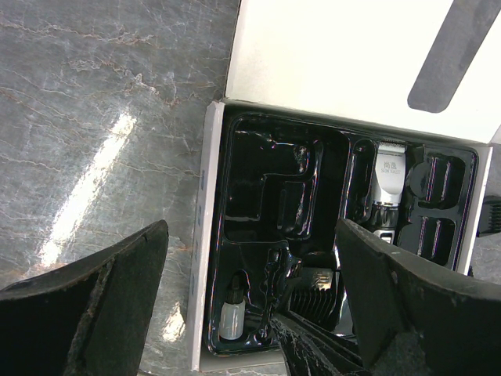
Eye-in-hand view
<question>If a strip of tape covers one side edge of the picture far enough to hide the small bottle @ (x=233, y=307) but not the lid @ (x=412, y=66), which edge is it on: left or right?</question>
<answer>left</answer>
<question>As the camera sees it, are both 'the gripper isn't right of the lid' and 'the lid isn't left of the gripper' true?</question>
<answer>yes</answer>
